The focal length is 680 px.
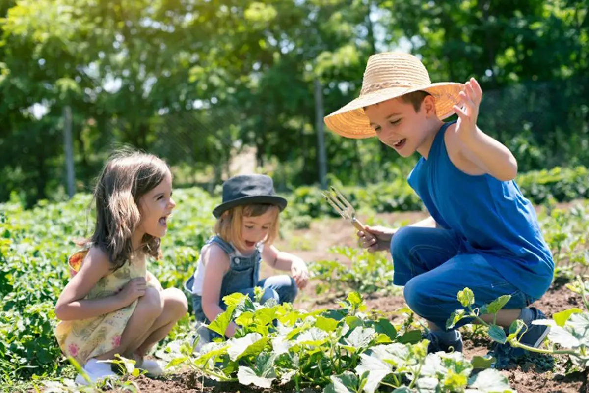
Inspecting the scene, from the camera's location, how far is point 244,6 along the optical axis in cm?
1384

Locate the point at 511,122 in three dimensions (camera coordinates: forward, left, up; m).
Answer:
(12.58, -4.03, 1.37)

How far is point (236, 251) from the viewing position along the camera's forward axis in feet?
10.9

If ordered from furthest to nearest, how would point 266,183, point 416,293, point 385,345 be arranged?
point 266,183
point 416,293
point 385,345

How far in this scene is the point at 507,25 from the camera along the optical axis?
13.8 m

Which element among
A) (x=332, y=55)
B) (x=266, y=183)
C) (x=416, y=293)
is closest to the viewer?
(x=416, y=293)

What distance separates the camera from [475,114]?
7.97ft

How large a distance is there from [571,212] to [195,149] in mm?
7901

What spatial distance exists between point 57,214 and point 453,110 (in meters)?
4.62

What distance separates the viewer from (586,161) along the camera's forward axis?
10.7m

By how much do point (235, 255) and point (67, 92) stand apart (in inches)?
415

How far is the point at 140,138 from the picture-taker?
13.0 m

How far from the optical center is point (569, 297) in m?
3.44

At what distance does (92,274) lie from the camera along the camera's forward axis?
2742 millimetres

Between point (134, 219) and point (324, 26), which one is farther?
point (324, 26)

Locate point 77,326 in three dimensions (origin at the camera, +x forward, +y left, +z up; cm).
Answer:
(283, 91, -54)

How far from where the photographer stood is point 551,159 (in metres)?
11.7

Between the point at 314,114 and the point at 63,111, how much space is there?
15.1 feet

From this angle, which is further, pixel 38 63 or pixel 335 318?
pixel 38 63

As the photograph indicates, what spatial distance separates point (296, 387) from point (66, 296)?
1.06 meters

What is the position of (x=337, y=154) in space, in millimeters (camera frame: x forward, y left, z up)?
(12367, -783, 756)

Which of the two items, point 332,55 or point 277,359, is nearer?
point 277,359

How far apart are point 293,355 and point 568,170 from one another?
26.0ft
